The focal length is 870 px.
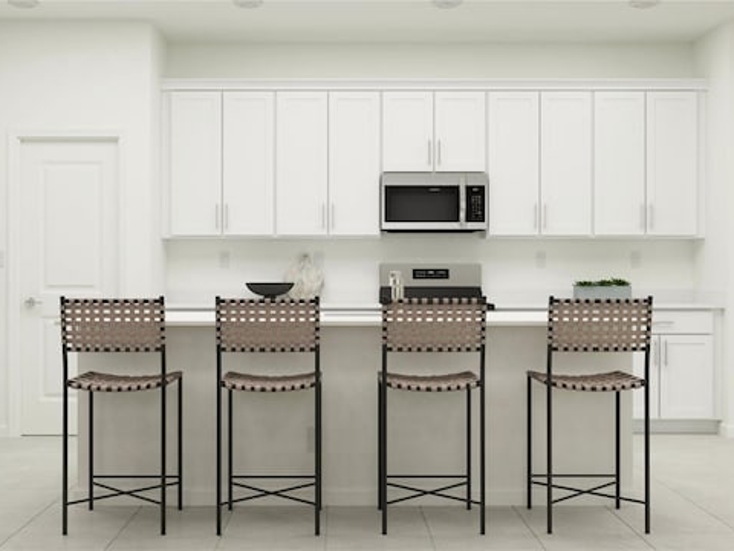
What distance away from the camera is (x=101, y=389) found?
11.9 feet

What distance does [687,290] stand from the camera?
6644 mm

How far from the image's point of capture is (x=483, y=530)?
372 cm

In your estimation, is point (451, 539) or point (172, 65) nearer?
point (451, 539)

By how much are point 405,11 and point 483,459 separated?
334 cm

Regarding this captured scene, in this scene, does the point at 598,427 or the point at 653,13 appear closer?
the point at 598,427

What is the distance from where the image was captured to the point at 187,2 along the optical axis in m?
5.61

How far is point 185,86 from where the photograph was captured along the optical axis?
6.23 meters

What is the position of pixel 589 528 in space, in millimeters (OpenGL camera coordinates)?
(970, -1105, -3820)

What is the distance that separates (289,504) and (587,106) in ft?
12.4

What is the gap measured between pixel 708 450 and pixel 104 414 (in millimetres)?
3755

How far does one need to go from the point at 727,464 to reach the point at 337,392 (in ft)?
8.29

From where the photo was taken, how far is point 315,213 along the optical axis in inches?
248

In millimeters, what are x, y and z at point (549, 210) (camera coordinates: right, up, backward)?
(1328, 473, -6357)

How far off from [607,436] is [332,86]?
3.30 m

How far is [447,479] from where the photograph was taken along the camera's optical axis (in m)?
4.19

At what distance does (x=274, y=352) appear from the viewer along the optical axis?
4.05m

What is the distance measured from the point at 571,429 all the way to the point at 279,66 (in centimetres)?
370

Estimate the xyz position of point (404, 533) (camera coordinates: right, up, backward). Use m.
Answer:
(0.16, -1.10, -3.71)

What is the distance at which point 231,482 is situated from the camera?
385cm

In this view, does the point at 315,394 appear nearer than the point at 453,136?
Yes
